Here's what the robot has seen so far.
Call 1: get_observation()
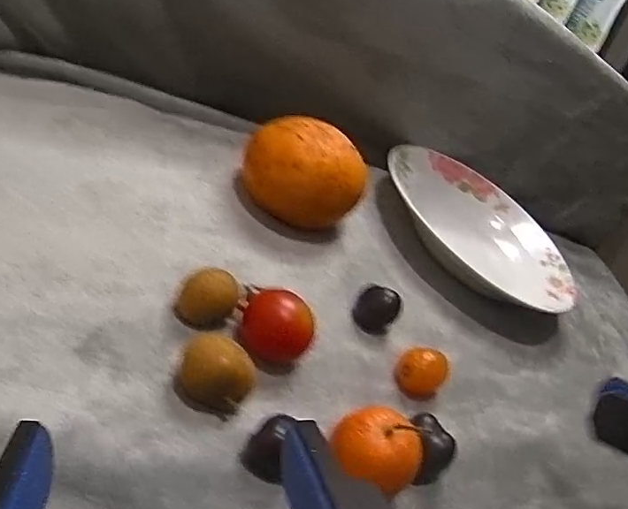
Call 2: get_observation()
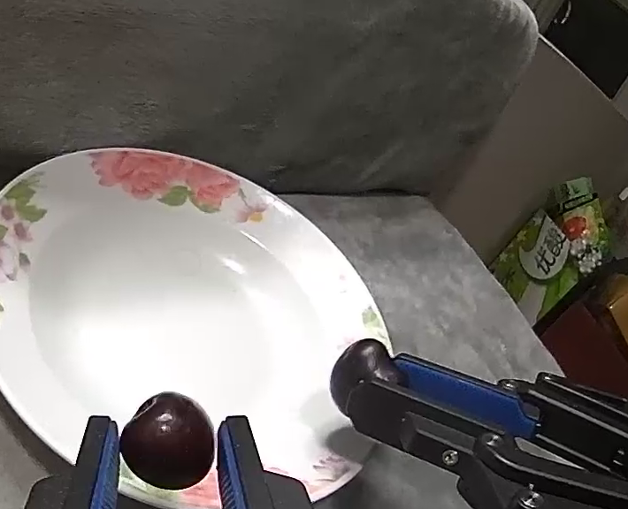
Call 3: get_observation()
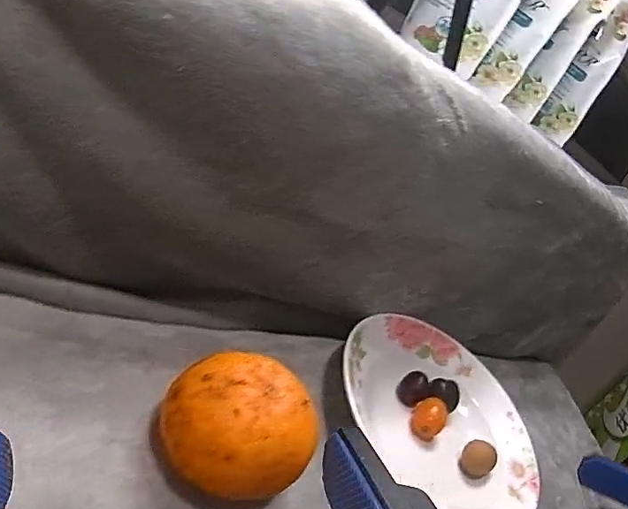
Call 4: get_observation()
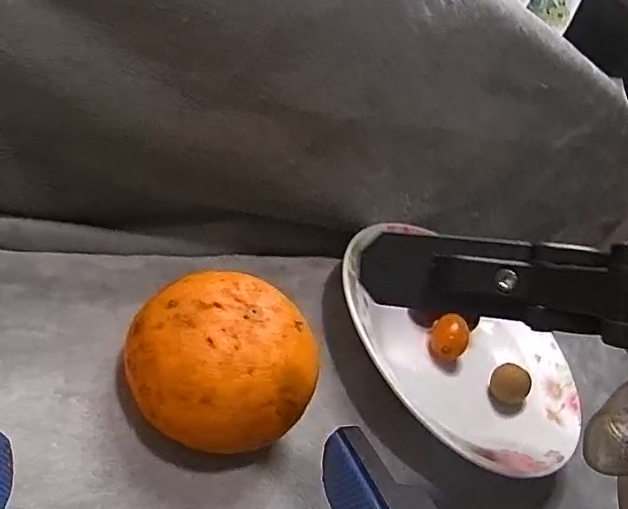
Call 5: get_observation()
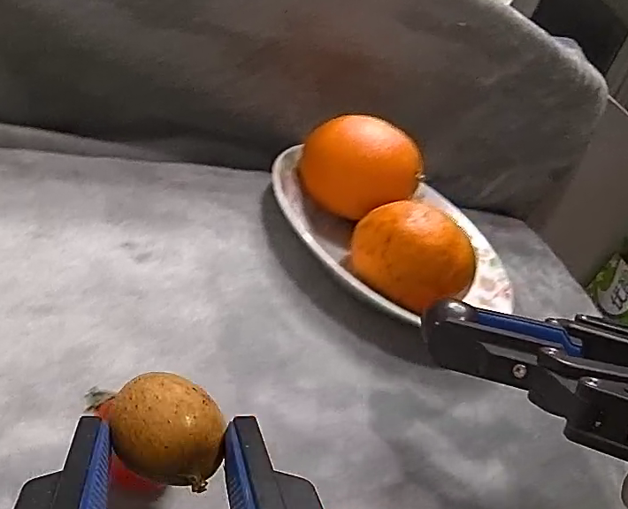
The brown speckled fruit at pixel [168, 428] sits 4 in from the camera.
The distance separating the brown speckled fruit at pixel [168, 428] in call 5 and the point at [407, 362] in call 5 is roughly 8 in.
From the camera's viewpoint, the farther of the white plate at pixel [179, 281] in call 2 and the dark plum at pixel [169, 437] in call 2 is the white plate.
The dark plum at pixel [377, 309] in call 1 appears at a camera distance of 11 in.
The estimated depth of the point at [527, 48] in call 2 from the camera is 16 in.
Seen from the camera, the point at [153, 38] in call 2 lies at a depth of 8 in.
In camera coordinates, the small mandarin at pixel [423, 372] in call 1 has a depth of 10 in.
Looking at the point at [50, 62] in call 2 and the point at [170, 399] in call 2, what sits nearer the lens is the point at [170, 399] in call 2.
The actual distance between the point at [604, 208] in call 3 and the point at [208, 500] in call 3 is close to 16 in.
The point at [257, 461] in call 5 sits 4 in from the camera.
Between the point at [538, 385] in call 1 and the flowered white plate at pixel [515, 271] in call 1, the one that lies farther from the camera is the flowered white plate at pixel [515, 271] in call 1.
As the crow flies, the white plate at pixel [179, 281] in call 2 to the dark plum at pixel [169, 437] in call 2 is 5 in.
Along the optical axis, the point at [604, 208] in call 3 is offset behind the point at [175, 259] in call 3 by 6 in.
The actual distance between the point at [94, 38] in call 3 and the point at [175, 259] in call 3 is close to 5 in.
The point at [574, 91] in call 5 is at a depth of 19 in.
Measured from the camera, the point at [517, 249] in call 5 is 20 in away.
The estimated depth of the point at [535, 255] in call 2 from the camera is 30 in.
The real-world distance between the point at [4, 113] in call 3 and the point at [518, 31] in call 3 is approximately 20 in.
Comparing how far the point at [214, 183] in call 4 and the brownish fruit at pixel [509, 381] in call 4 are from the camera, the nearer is the point at [214, 183] in call 4.
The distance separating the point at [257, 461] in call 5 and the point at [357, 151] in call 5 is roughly 10 in.
